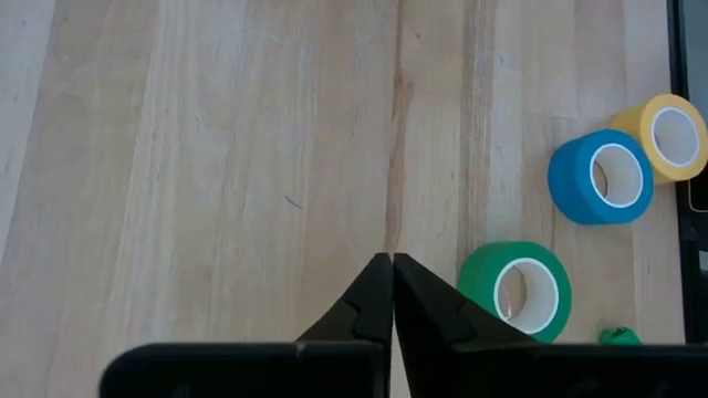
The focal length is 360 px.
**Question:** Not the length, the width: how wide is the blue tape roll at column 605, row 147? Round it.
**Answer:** 7 centimetres

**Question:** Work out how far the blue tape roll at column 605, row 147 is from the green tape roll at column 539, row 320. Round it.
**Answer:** 12 centimetres

